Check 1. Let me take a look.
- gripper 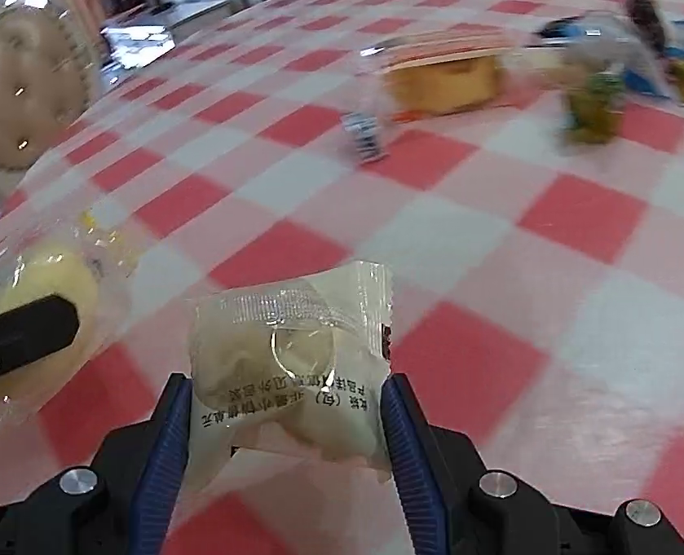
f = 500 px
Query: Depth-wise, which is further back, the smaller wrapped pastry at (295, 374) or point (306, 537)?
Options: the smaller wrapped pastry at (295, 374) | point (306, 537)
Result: point (306, 537)
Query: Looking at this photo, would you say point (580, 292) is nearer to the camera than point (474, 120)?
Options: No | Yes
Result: Yes
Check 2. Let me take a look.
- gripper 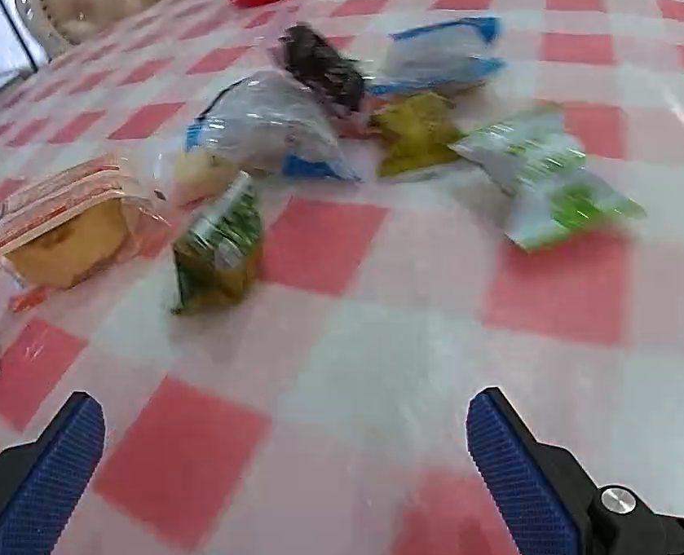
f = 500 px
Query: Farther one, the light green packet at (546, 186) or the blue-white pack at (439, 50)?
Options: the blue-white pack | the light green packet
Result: the blue-white pack
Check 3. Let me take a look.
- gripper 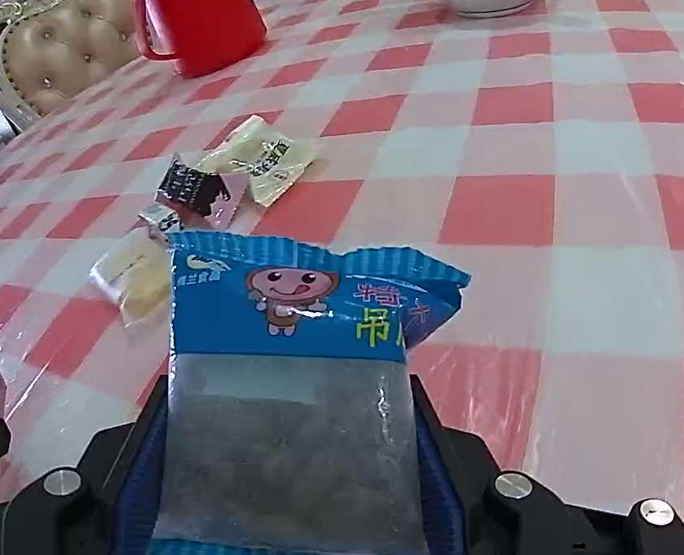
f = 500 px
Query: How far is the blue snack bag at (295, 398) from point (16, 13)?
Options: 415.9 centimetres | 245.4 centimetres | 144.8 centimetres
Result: 144.8 centimetres
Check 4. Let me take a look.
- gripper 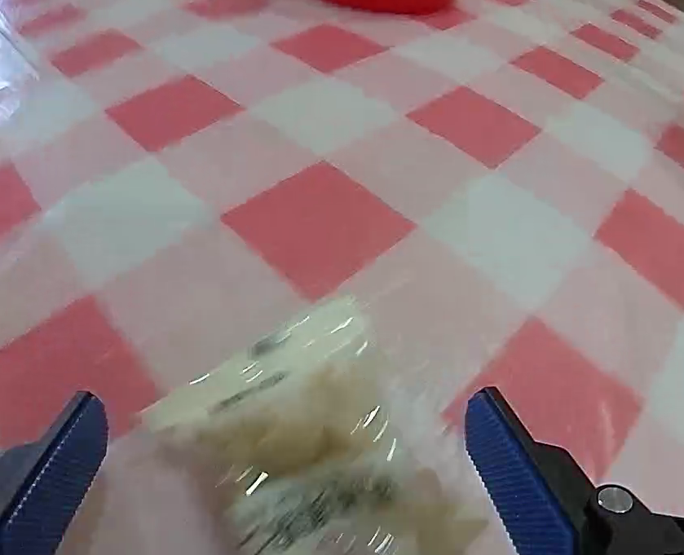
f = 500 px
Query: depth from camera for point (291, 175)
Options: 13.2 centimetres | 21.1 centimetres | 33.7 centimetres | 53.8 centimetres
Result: 21.1 centimetres
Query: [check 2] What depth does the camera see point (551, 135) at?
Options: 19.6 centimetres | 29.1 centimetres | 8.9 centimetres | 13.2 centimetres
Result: 19.6 centimetres
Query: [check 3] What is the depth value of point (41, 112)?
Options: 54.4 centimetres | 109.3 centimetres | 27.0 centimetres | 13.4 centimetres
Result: 109.3 centimetres
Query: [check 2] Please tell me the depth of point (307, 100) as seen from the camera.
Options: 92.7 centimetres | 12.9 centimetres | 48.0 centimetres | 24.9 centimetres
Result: 24.9 centimetres
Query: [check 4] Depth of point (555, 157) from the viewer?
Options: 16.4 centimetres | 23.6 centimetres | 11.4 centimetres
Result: 23.6 centimetres
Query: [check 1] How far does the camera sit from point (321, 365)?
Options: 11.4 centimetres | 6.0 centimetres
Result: 11.4 centimetres
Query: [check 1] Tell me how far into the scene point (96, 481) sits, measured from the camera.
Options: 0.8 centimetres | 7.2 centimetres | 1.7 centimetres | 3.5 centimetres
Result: 7.2 centimetres
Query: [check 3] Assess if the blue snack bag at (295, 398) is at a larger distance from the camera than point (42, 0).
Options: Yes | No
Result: No
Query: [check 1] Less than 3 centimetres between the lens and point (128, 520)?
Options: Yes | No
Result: No
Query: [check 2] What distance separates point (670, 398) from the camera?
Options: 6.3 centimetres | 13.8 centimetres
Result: 13.8 centimetres
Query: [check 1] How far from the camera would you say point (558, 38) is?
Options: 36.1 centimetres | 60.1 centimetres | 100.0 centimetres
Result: 36.1 centimetres
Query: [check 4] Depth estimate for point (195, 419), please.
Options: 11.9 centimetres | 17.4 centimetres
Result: 11.9 centimetres
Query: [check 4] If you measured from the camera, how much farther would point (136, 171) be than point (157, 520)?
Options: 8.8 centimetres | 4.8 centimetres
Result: 8.8 centimetres
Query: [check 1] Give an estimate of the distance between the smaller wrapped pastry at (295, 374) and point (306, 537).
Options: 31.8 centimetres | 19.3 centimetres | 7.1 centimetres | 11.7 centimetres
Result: 7.1 centimetres
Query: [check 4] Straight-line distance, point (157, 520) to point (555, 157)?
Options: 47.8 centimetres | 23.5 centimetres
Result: 23.5 centimetres
